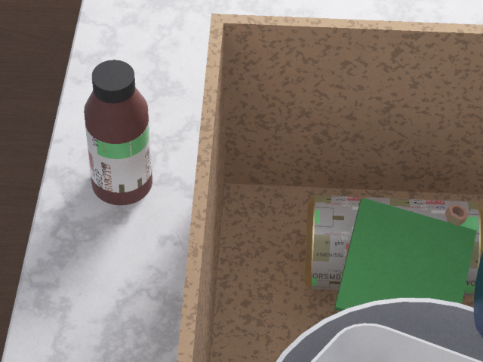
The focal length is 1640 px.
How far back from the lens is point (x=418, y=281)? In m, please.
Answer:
1.09 m
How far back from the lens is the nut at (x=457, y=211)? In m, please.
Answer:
1.11 m
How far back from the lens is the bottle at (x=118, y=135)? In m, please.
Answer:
1.16 m
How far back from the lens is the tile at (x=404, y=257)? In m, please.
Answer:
1.09 m
